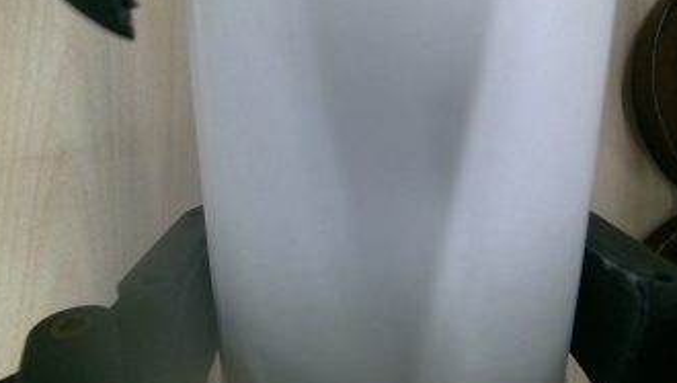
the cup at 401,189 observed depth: 5.1 cm.
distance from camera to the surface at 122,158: 16.3 cm.
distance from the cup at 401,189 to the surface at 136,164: 13.8 cm.
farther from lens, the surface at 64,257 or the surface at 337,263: The surface at 64,257.
